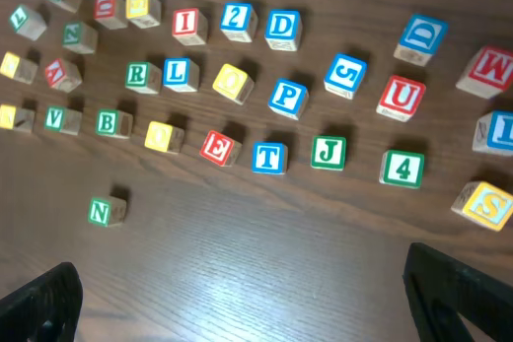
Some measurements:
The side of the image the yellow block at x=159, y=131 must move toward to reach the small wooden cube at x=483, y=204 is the right.
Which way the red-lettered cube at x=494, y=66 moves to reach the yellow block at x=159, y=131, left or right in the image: left.
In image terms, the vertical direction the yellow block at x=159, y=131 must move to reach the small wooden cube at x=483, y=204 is down.
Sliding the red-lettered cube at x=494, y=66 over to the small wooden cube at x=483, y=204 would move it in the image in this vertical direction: down.
